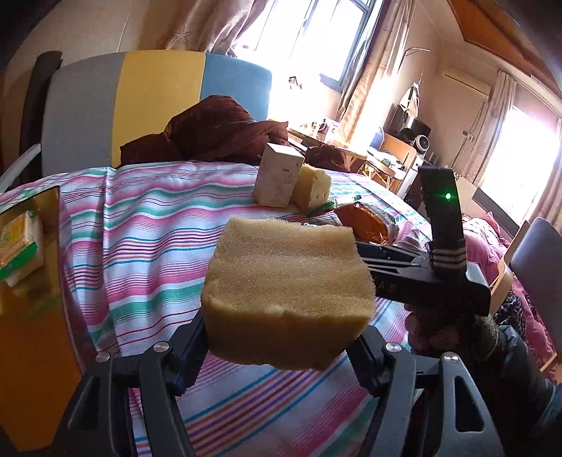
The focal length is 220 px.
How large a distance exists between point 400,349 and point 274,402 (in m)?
0.106

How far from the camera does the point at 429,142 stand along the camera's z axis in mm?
2120

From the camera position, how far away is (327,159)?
0.676m

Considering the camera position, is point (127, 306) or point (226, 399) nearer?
point (226, 399)

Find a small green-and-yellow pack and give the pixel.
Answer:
[18,243]

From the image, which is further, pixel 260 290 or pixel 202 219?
pixel 202 219

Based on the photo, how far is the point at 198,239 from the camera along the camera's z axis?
24.0cm

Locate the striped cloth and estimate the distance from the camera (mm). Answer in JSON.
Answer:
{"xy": [148, 225], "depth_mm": 225}

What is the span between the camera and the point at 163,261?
19.1 centimetres

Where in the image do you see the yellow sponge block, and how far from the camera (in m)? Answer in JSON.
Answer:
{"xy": [288, 295], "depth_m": 0.081}

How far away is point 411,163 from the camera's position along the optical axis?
1.805m

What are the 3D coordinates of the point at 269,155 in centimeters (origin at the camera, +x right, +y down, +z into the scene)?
(-1.1, -13.9, 31.5)

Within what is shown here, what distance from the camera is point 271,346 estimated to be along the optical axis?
8.4 cm

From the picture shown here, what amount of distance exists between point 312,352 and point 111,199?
33.3 centimetres

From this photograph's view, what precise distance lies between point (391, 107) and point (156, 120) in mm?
2343

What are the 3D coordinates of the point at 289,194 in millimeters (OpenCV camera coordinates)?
(23, -86, 356)

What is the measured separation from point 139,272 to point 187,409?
0.129 m

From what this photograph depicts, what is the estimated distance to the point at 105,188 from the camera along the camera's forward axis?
0.850 ft

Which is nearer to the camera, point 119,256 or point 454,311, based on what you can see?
point 454,311

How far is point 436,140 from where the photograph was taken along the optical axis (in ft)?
6.705
